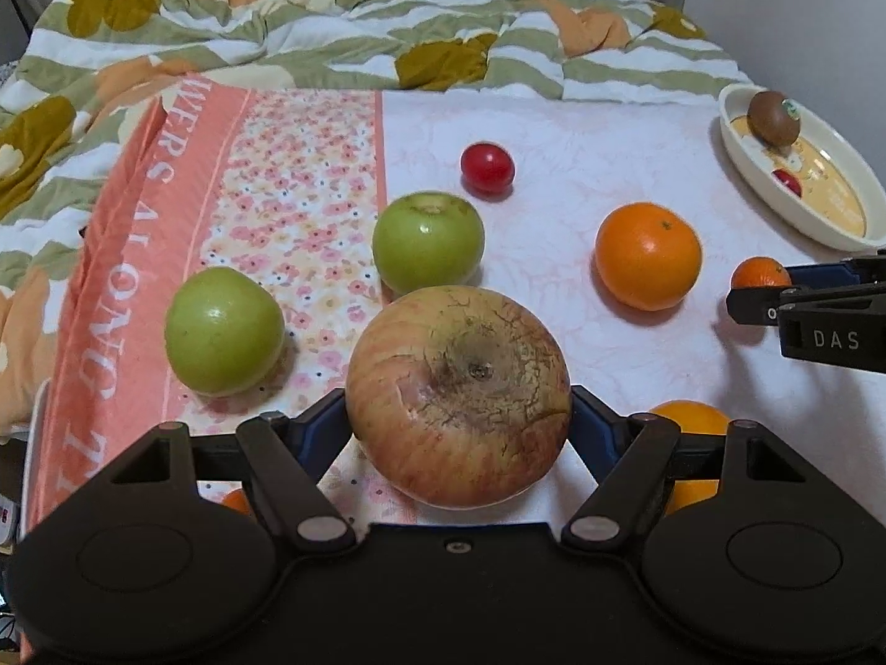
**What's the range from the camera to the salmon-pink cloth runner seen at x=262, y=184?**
Roughly 26 cm.

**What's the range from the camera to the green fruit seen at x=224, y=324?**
Roughly 17 cm.

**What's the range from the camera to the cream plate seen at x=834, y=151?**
Roughly 34 cm.

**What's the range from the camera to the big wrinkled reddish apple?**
Roughly 12 cm.

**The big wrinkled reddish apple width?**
Roughly 6 cm.

